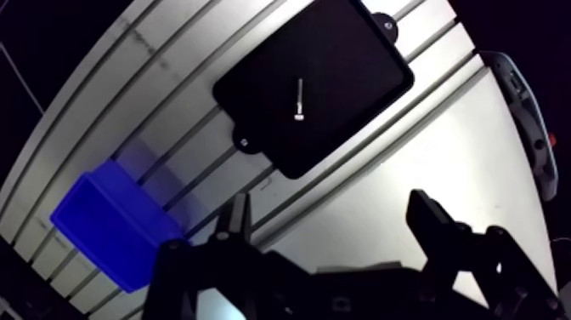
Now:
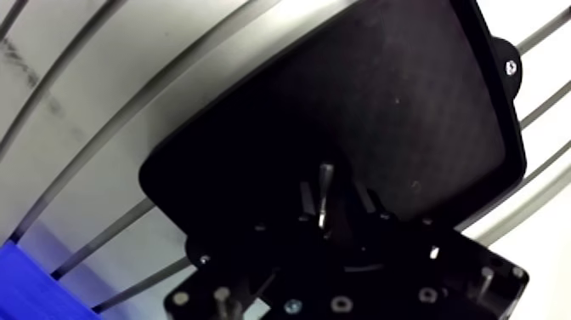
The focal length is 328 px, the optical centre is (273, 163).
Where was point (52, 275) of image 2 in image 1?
[138, 182]
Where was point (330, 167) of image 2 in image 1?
[302, 81]
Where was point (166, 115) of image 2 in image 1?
[225, 64]
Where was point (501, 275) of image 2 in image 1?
on the gripper
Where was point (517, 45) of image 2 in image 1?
[392, 16]
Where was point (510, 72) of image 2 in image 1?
[388, 28]
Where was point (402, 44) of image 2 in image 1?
[328, 23]
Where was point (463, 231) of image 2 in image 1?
[393, 127]
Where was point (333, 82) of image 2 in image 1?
[299, 43]
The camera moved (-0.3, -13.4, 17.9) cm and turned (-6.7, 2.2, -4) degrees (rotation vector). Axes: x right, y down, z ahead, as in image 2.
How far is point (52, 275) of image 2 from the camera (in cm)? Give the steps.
Same point in image 1: (138, 182)
Lens distortion: too large to triangulate
Depth ≈ 22.9 cm
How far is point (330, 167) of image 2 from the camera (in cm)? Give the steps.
Same point in image 1: (302, 81)
Lens distortion: small
With the camera's turn undone = (302, 81) rotated by (6.7, -2.2, 4) degrees = (297, 41)
Shift in y = 41 - 167 = -126 px
Pixels from centre = 41 - 163 = -122 px
Depth = (focal length * move down - pixels from centre * move ahead) / shift = (328 * (-13.4) - (-122) * 17.9) / (-126) = (-4395.2 - (-2183.8)) / (-126) = -2211.4 / (-126) = 17.6 cm
